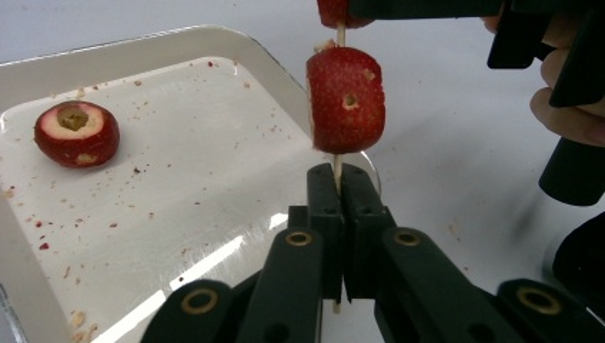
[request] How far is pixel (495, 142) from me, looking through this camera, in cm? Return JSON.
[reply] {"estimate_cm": 24.0}
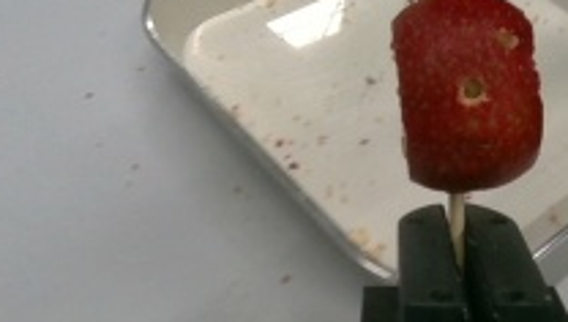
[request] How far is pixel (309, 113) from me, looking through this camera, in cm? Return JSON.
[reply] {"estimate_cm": 18.9}
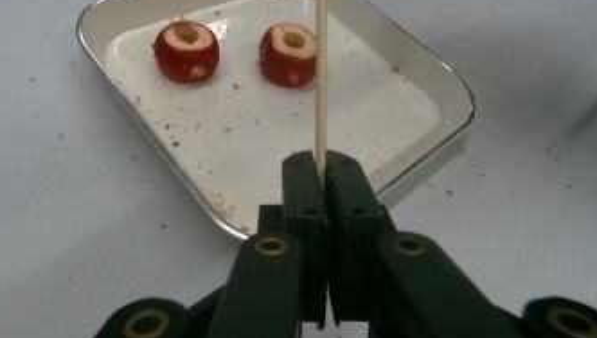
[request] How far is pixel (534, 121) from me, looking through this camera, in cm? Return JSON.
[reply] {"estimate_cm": 23.0}
